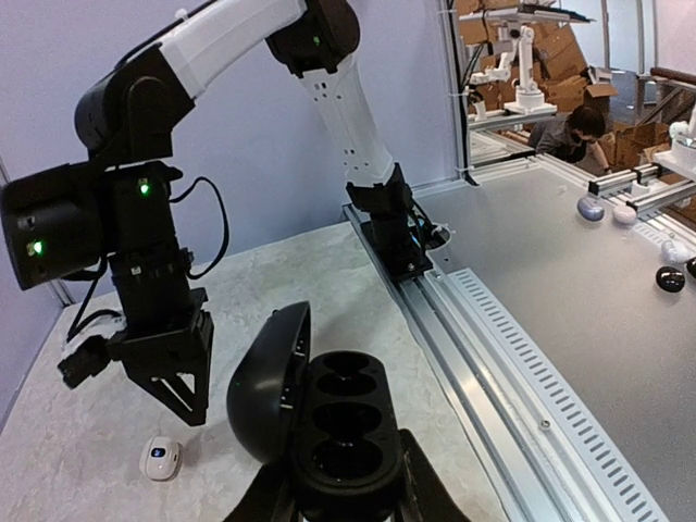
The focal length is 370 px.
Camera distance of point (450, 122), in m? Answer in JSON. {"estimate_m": 0.762}
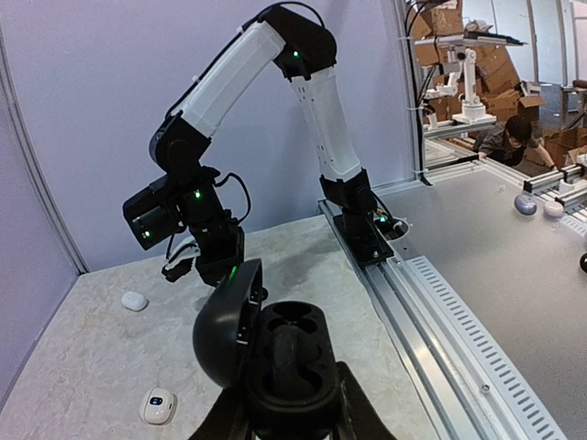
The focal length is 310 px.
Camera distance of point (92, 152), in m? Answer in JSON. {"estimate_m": 0.679}
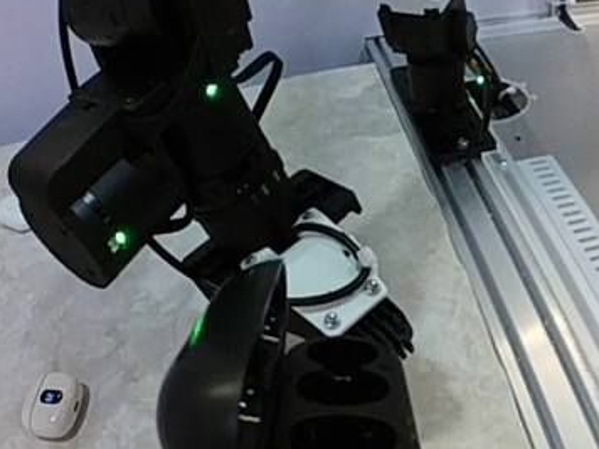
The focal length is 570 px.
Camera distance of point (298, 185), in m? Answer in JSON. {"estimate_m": 0.353}
